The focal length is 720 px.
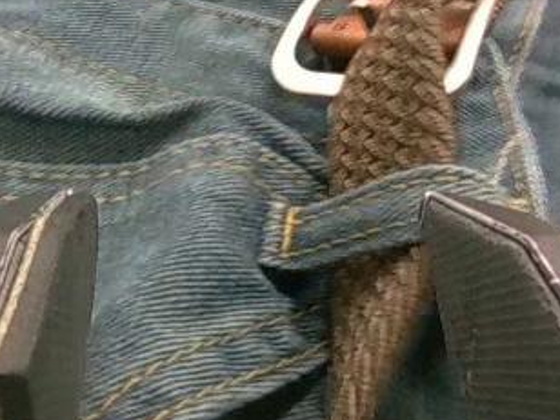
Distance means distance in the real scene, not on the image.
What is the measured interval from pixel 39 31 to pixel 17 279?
0.401 feet

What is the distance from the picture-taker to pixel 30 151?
0.149 meters

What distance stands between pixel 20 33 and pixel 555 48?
0.139 metres

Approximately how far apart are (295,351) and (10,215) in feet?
0.191

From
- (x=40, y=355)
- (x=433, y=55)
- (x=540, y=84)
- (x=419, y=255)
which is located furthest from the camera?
(x=540, y=84)

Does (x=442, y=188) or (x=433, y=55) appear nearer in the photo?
(x=442, y=188)

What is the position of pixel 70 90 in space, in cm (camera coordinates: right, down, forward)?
(-4.7, -2.7, 15.6)

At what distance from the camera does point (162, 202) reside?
0.138 metres

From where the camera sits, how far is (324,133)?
156 mm

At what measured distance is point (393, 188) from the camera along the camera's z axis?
0.356 feet

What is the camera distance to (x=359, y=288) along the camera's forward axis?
0.369 feet

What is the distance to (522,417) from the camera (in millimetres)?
73

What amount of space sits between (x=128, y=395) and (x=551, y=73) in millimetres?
142

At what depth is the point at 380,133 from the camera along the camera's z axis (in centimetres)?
13.4

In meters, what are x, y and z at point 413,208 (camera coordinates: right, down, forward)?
(0.019, 0.000, 0.106)

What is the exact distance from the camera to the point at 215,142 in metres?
0.146

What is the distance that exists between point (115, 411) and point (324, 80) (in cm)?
8.7

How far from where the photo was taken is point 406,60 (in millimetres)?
137

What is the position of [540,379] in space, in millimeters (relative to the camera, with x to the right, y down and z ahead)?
(24, 16, 70)

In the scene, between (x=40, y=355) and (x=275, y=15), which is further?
(x=275, y=15)

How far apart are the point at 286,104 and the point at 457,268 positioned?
0.086 metres

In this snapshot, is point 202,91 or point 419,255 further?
point 202,91

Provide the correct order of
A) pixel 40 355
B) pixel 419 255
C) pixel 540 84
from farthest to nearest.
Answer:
1. pixel 540 84
2. pixel 419 255
3. pixel 40 355
